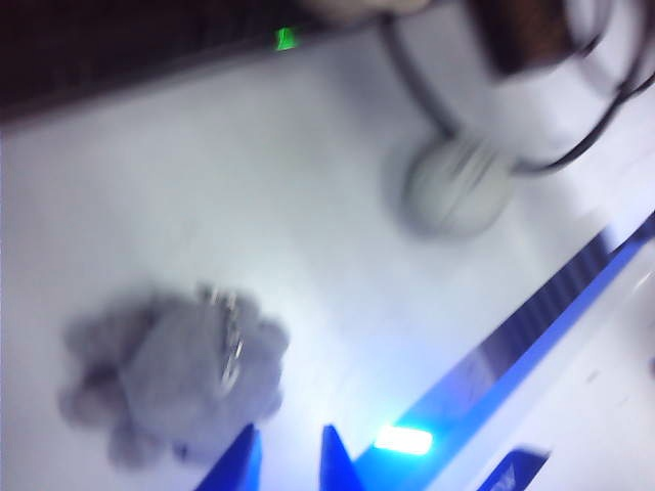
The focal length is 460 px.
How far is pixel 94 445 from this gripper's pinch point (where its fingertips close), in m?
0.14

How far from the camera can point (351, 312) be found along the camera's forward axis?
0.27 m

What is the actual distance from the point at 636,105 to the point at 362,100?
0.34 metres

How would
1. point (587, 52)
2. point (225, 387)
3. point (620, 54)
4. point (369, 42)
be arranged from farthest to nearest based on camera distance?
point (620, 54) → point (587, 52) → point (369, 42) → point (225, 387)

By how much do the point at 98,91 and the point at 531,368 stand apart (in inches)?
12.51

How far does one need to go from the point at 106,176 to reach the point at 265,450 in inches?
6.03

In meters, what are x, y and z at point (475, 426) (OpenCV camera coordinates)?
(0.090, 0.116, 0.300)

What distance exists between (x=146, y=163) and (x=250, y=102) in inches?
2.71

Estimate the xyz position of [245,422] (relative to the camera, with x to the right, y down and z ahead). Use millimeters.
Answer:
(-35, 68, 180)

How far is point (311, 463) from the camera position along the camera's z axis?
243 millimetres

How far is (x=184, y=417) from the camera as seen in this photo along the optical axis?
170 millimetres

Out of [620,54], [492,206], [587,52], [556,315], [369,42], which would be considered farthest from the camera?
[620,54]

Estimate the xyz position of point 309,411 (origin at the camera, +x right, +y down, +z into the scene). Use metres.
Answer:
(-0.014, 0.088, 0.247)

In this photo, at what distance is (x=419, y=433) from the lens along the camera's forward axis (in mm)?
279

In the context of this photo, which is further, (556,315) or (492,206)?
(556,315)

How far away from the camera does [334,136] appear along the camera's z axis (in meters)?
0.29

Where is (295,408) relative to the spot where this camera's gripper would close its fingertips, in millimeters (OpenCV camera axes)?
(-12, 47, 148)

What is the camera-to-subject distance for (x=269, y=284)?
0.814 feet

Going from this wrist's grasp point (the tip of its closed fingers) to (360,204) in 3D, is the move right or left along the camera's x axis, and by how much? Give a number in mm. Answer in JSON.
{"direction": "right", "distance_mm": 24}

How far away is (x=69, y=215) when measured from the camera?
20.7cm

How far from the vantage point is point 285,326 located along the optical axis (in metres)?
0.25

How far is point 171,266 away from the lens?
225 millimetres

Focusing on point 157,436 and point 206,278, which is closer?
point 157,436

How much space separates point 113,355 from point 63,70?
11.8 cm

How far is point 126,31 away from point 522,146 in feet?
0.97

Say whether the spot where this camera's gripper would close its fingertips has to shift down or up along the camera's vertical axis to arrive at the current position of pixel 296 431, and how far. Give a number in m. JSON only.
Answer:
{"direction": "down", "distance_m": 0.058}

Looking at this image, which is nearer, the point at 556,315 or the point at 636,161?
the point at 556,315
